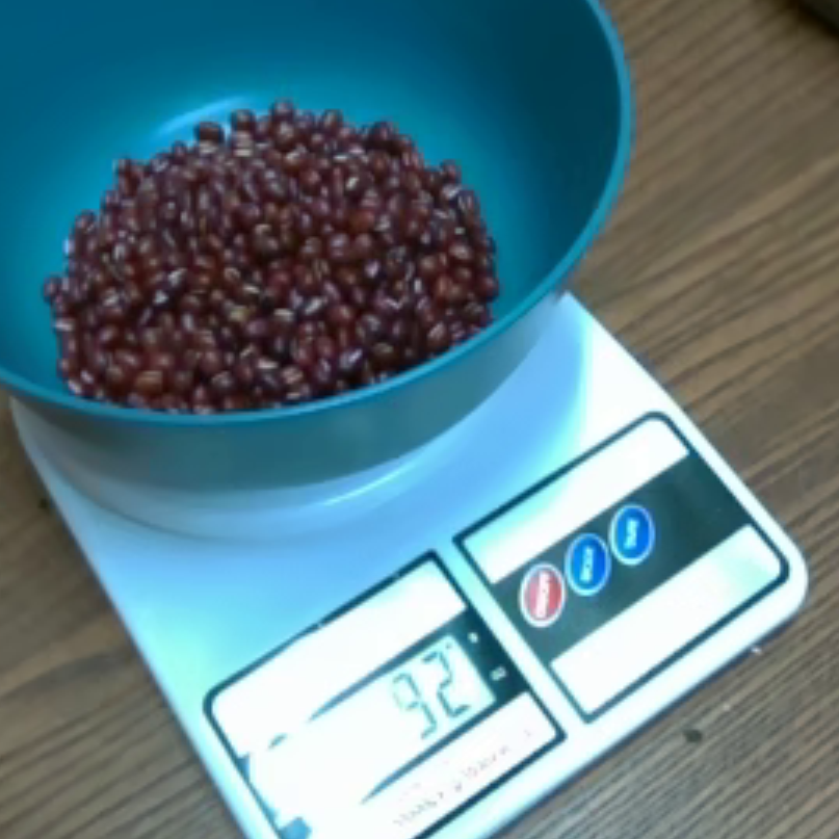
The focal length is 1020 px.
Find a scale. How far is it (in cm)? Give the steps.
Pixel: (422, 625)
Opposite edges: (159, 683), (659, 389)
Size in pixels = sqrt((659 - 159)^2 + (683 - 389)^2) = 580 px
True size ≈ 15.1 cm
Distance = focal length * true size / size in pixels = 1020 * 15.1 / 580 = 26.6 cm
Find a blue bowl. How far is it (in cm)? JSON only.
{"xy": [145, 20], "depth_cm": 27.6}
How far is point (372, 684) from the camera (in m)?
0.242
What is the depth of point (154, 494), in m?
0.231
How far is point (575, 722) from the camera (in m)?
0.240
